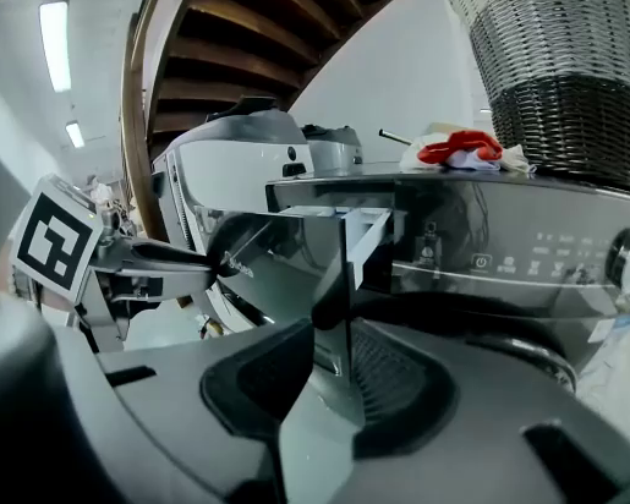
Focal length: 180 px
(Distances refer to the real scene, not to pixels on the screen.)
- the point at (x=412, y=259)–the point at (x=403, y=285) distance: 0.034 m
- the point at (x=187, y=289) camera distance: 0.169 m
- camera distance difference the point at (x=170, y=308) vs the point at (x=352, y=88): 0.175 m
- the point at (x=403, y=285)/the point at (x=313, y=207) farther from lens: the point at (x=313, y=207)
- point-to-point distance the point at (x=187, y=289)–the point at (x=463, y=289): 0.275 m
